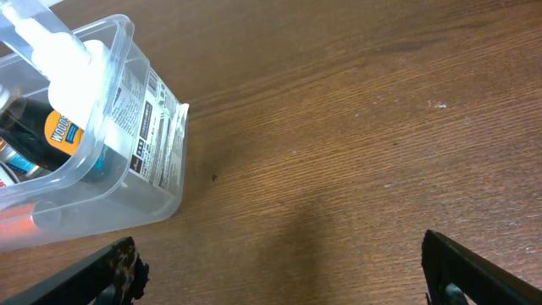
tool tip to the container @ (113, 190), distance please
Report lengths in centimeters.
11.2cm

